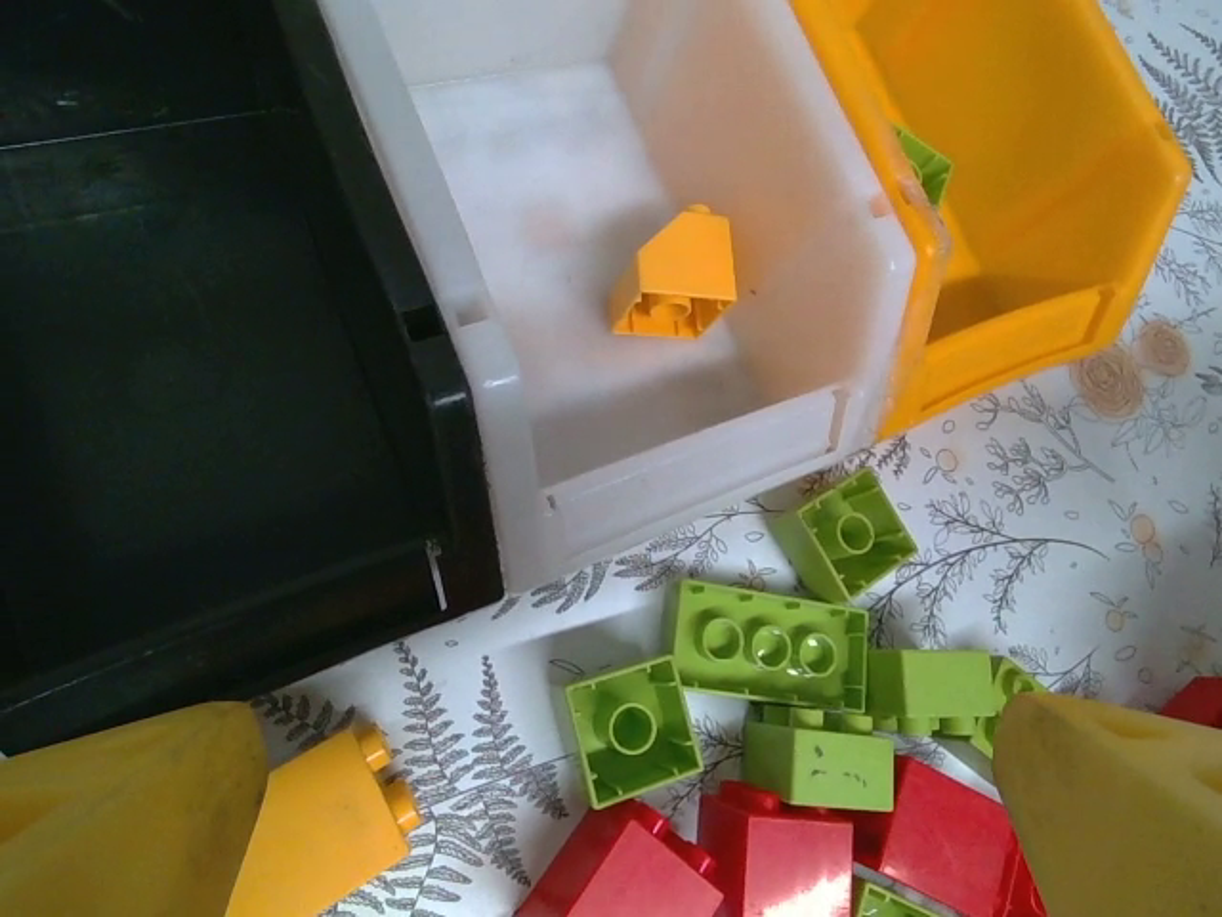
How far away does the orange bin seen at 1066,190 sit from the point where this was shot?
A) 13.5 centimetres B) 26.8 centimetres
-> B)
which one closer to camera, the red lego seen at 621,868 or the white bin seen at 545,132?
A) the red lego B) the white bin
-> A)
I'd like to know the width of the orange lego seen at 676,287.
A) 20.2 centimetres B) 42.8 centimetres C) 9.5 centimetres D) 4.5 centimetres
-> D)
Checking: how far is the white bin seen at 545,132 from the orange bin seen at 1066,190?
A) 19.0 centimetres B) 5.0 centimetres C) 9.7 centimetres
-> A)
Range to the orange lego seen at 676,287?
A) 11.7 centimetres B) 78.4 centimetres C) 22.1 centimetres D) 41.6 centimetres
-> C)
